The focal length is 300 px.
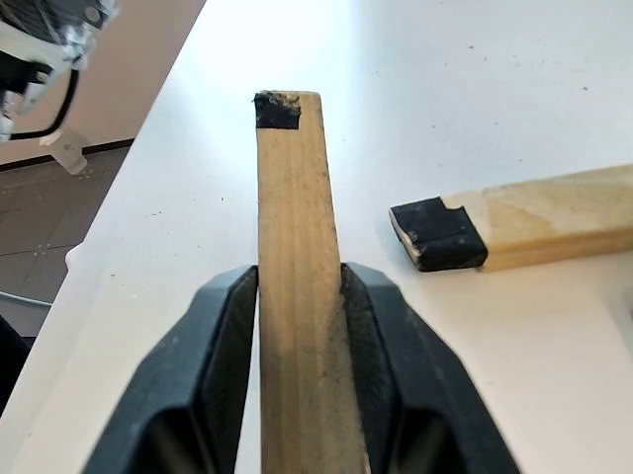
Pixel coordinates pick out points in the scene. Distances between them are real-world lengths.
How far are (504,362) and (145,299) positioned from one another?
0.553 ft

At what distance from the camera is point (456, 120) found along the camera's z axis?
198 mm

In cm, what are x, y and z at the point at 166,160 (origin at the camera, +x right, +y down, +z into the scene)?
(-11.0, -7.3, 23.5)

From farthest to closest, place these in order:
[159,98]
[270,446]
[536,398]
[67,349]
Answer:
[159,98]
[67,349]
[536,398]
[270,446]

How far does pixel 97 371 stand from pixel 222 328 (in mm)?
114

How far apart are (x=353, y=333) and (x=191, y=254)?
121 millimetres

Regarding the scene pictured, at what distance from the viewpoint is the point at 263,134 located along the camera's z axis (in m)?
0.12

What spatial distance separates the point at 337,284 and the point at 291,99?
0.09 meters

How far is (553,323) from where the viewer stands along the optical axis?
119 millimetres

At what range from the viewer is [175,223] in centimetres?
19.1

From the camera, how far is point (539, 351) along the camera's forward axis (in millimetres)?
115

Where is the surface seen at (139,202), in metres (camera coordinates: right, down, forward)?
(-0.117, -0.036, 0.210)

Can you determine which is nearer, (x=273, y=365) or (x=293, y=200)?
(x=273, y=365)

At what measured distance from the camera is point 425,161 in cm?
18.1

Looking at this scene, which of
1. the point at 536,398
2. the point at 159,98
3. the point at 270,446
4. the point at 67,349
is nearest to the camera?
the point at 270,446

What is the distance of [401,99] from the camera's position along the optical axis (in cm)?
22.4

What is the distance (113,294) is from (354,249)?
0.440 feet

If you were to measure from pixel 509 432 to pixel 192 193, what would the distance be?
20.8cm

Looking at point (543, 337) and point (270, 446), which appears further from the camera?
point (543, 337)

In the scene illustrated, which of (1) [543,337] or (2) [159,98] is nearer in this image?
(1) [543,337]

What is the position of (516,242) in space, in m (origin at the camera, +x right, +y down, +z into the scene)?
(0.084, -0.005, 0.121)

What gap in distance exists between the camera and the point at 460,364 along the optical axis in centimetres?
6.2

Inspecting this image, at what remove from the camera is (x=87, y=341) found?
15.2 cm
